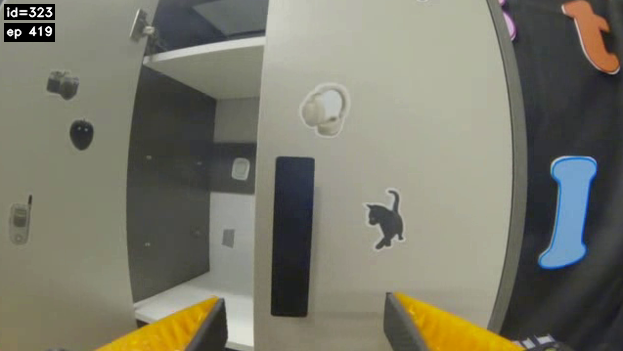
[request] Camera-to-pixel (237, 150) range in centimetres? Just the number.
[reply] 66.7
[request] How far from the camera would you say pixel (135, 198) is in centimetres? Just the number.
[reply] 47.3
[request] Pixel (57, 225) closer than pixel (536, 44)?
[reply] yep
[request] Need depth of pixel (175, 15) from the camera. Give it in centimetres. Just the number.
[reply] 49.8
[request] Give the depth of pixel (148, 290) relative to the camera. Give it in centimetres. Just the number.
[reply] 49.7
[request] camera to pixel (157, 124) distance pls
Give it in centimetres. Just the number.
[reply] 52.2
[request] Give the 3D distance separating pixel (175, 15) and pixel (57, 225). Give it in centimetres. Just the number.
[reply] 48.1
